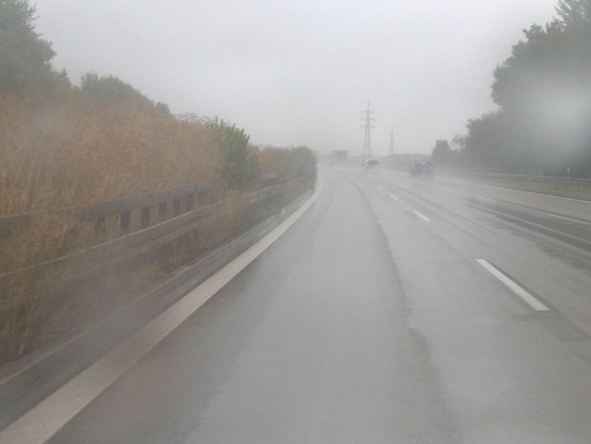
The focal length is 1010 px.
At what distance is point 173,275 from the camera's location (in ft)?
41.2

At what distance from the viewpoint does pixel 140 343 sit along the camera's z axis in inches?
341

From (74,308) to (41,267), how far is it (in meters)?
1.92

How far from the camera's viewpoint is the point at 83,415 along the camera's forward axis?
21.4 feet

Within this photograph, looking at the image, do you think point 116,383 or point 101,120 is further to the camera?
point 101,120

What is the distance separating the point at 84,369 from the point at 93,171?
5.04 m

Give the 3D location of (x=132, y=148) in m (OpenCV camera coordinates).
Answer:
(-2.20, -0.96, 13.96)

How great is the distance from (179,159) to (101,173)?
4599mm

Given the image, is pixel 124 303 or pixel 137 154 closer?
pixel 124 303

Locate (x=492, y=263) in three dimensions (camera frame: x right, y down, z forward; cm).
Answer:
(308, 62, 1562)

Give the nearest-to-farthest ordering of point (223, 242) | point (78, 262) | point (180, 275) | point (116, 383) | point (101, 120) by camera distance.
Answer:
point (116, 383) → point (78, 262) → point (180, 275) → point (101, 120) → point (223, 242)

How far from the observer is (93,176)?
12.6 m

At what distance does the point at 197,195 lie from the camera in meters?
21.1

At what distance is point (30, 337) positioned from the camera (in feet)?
25.4

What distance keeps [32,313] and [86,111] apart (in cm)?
695

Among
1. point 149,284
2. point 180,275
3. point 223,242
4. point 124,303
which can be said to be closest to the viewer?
point 124,303

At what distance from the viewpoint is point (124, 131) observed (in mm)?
14091

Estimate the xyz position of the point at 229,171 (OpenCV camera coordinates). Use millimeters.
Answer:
(-1508, -1130, 23457)

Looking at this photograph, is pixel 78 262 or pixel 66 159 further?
pixel 66 159

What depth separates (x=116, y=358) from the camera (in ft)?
26.3

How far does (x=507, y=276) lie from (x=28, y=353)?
8.04 meters

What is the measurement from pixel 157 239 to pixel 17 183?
2.10 m

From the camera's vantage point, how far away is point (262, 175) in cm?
2492
